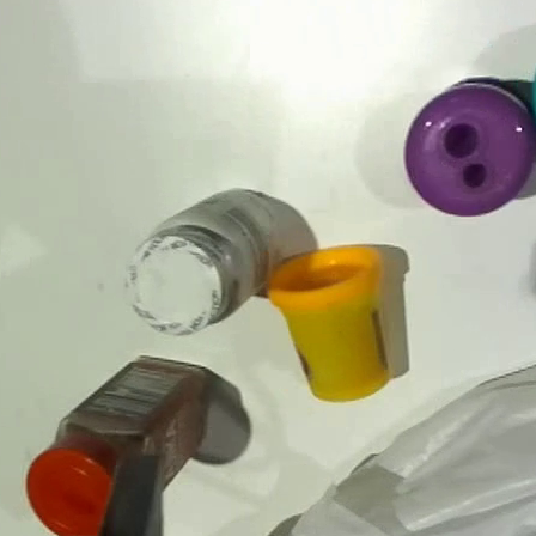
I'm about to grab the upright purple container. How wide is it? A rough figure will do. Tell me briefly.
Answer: Approximately 0.05 m.
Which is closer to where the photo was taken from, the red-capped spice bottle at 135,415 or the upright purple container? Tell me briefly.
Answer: The upright purple container.
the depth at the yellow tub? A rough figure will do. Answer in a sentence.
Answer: Its depth is about 0.36 m.
